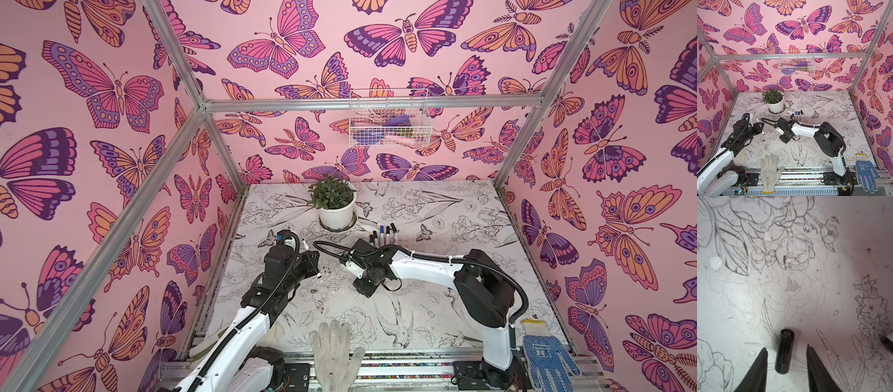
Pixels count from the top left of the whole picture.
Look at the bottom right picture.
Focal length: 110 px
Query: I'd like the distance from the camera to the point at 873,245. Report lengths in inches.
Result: 3.7 in
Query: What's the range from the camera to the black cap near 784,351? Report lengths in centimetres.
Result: 9.8 cm
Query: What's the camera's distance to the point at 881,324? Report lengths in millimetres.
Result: 105 mm
